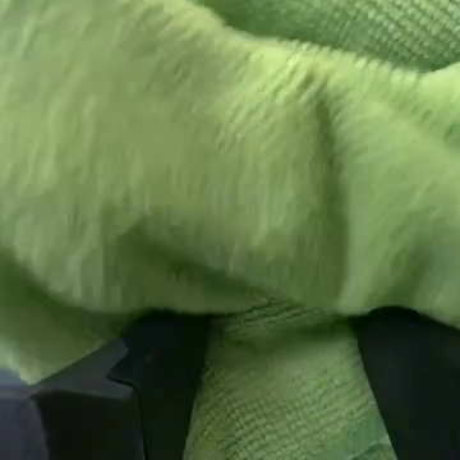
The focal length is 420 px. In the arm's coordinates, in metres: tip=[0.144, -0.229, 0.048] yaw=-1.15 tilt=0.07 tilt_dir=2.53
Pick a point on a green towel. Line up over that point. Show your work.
Green towel: at (289, 164)
Where the gripper would land: (286, 305)
Gap right in the picture ≈ -0.001 m
Gap up in the picture ≈ 0.042 m
Picture right, in the arm's axes = (cos(yaw), sin(yaw)) = (cos(-1.15), sin(-1.15)) = (0.408, -0.913)
Picture up, in the arm's axes = (-sin(yaw), cos(yaw)) = (0.913, 0.408)
Move = gap right * picture right + gap up * picture up = -0.001 * (0.408, -0.913) + 0.042 * (0.913, 0.408) = (0.038, 0.018) m
New position = tip + move = (0.144, -0.229) + (0.038, 0.018) = (0.182, -0.211) m
Distance to move = sqrt(0.038^2 + 0.018^2) = 0.042 m
Already lined up (within 0.02 m)? 0.042 >= 0.02, so no
